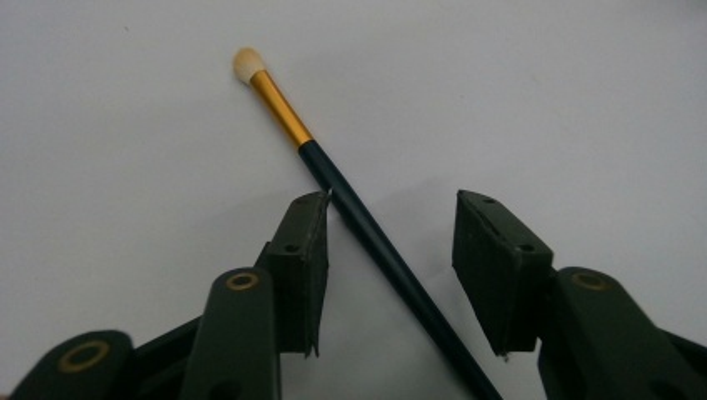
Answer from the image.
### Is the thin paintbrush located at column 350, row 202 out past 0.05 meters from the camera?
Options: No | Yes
Yes

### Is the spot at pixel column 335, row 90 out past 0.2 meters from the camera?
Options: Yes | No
No

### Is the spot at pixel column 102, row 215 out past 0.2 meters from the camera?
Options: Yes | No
No

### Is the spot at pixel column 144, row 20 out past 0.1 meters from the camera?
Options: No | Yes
Yes

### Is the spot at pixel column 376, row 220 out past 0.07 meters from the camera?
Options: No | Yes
Yes

